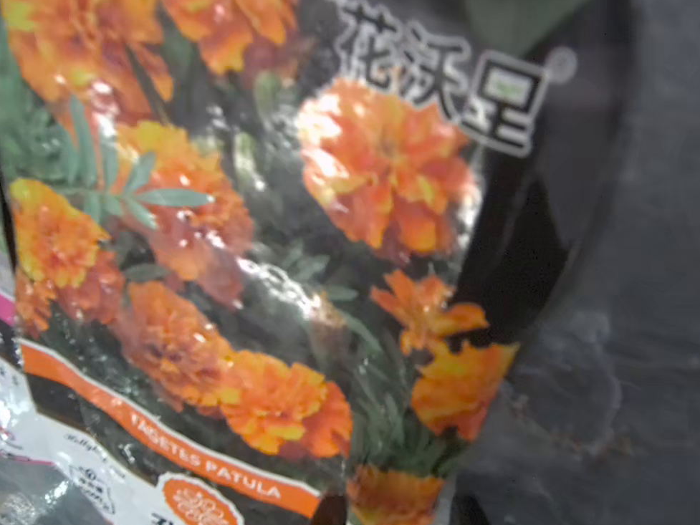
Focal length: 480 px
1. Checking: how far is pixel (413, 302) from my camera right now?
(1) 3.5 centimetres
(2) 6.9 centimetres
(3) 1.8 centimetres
2
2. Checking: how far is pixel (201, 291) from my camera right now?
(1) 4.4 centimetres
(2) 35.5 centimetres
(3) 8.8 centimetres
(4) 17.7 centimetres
3
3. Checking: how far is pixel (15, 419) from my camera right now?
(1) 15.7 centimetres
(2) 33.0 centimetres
1
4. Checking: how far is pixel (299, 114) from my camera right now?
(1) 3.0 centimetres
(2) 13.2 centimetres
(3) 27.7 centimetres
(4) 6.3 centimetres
4
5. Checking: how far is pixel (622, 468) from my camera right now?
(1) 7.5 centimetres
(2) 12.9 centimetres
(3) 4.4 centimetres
1
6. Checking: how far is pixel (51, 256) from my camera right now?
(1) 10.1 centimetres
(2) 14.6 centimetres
1
